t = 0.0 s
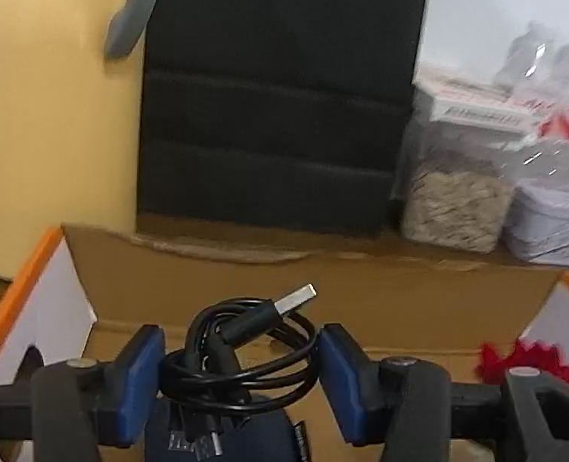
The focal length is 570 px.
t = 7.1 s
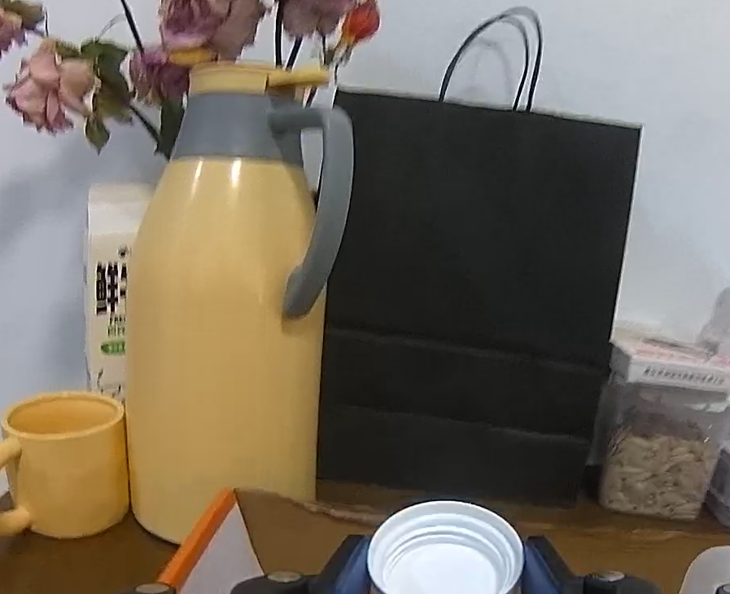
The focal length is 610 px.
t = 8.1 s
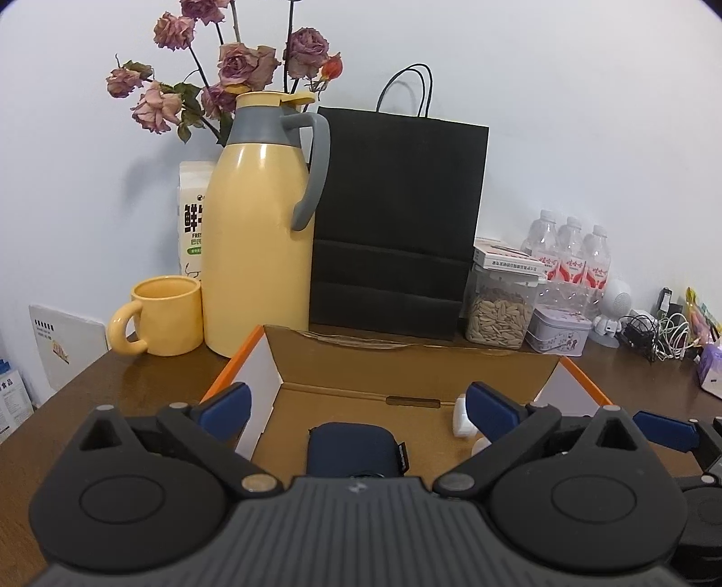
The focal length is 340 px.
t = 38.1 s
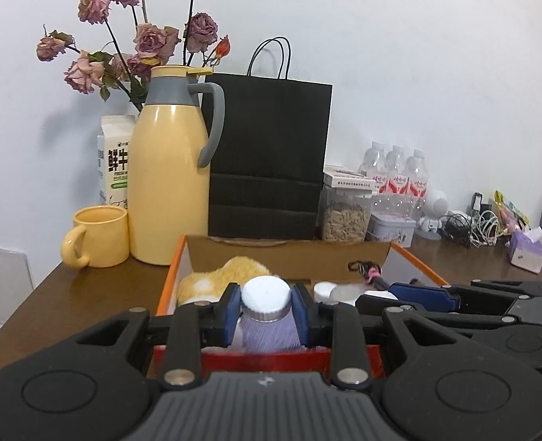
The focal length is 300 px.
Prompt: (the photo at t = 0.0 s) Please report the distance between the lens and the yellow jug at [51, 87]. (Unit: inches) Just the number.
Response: 12.5

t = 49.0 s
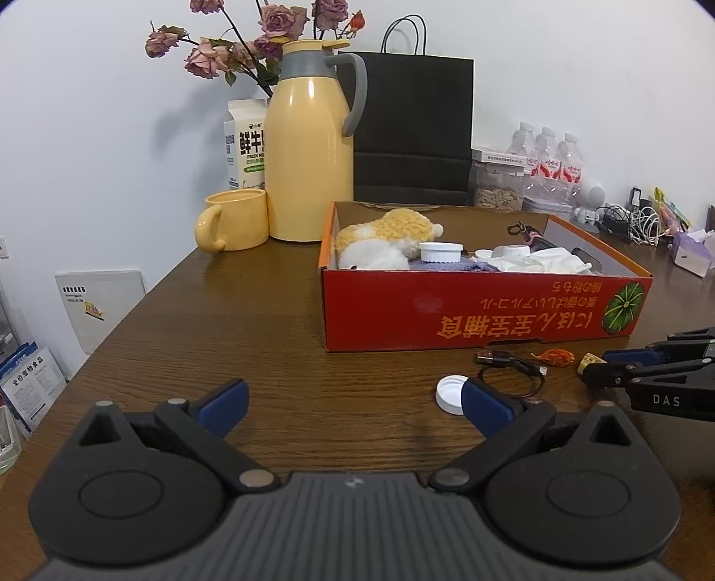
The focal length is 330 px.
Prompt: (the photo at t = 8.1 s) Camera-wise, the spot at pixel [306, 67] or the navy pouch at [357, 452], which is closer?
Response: navy pouch at [357, 452]

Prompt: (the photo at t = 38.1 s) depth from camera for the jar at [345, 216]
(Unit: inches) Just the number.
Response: 23.9

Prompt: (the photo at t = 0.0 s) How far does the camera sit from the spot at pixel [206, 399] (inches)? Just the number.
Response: 5.5

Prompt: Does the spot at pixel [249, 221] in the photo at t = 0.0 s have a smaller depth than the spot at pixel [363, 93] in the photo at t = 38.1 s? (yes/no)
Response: yes

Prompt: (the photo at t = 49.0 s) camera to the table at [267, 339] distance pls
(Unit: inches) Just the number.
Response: 10.9

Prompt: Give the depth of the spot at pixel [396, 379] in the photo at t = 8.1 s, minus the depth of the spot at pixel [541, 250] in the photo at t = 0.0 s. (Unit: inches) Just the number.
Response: -7.2

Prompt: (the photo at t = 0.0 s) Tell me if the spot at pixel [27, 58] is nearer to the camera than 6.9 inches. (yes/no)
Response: no

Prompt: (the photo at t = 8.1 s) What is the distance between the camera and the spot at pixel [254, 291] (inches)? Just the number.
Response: 14.2

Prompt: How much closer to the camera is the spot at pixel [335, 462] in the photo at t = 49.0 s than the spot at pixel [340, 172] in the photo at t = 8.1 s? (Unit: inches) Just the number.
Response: 11.3

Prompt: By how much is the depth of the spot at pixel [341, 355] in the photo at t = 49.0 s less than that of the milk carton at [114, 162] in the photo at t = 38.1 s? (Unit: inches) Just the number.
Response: 8.3

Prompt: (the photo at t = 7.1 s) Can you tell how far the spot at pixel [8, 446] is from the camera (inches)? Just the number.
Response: 13.4

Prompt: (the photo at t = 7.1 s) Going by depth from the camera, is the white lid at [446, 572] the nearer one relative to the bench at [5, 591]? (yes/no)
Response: yes

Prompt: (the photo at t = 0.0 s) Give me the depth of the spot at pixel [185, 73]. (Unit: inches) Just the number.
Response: 18.3

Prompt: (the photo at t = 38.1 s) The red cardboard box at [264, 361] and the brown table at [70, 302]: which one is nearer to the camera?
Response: red cardboard box

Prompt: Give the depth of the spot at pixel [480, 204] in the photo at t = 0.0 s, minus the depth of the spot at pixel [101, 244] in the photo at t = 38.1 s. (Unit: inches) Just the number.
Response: 4.0

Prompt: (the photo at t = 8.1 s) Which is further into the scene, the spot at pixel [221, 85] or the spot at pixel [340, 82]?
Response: spot at pixel [340, 82]

